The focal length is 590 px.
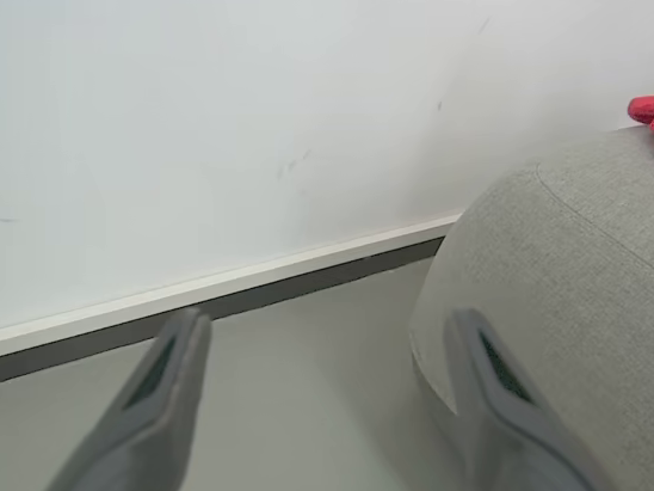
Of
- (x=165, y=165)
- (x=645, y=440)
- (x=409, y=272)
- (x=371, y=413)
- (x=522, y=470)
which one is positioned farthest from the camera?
(x=409, y=272)

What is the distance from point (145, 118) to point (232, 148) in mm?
99

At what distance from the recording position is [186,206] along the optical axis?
23.84 inches

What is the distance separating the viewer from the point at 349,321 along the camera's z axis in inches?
30.30

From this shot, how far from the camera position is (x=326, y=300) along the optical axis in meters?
0.794

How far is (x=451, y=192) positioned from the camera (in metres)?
0.848

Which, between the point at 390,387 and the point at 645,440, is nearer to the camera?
the point at 645,440

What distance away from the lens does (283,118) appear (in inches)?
23.85

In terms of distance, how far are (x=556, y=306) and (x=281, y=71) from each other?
333mm

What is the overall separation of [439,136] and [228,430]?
44.2 centimetres

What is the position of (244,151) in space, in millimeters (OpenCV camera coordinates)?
(-85, -96, 603)

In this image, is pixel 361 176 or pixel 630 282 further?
pixel 361 176

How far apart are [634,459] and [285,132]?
1.417 feet

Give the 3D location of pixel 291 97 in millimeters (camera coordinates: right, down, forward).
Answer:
(-35, -149, 598)

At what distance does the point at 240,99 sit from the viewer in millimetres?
565

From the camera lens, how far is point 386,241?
82.2 centimetres

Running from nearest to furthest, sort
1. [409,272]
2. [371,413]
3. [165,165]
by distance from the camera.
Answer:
[165,165] < [371,413] < [409,272]

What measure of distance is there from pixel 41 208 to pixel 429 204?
514mm

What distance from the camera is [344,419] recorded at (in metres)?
0.641

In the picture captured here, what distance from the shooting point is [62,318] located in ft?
1.965

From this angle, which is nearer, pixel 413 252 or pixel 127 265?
pixel 127 265

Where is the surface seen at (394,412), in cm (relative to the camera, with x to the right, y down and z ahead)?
(7.8, 19.2, 66.0)

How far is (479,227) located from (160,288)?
36.0cm
